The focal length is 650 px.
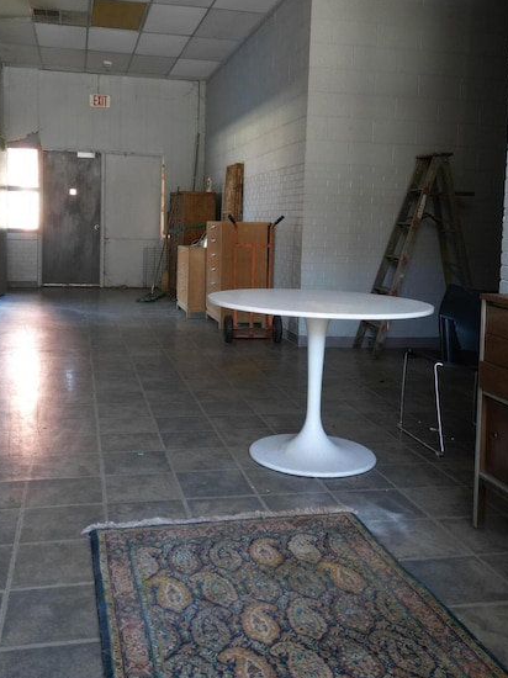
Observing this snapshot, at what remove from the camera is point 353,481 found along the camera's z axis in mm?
2991

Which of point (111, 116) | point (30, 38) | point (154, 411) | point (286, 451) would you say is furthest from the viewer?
point (111, 116)

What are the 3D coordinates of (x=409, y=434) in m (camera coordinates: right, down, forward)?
(0.84, 0.51, 3.66)

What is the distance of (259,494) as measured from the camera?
2784 mm

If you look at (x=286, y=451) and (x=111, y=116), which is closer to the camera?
(x=286, y=451)

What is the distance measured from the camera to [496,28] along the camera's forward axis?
234 inches

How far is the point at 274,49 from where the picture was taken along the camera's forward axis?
21.9 feet

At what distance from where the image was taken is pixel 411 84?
5898mm

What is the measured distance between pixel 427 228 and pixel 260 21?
3.12 meters

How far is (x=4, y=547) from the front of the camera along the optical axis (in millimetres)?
2272

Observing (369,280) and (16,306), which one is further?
(16,306)

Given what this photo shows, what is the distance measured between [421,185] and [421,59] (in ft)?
3.94

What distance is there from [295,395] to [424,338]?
2350 millimetres

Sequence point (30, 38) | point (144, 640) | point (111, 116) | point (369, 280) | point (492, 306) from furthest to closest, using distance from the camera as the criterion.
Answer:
1. point (111, 116)
2. point (30, 38)
3. point (369, 280)
4. point (492, 306)
5. point (144, 640)

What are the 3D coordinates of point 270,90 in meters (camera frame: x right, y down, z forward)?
(0.18, -2.67, 6.80)

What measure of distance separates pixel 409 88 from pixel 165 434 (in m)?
4.17

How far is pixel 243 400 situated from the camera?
4.25 m

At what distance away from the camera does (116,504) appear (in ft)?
8.66

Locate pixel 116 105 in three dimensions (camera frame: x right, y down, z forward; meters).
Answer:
(-2.17, -3.69, 9.96)

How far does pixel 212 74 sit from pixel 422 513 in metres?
8.52

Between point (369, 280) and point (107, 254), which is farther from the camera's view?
point (107, 254)

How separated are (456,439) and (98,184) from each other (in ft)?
26.4

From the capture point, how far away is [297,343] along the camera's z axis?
619cm
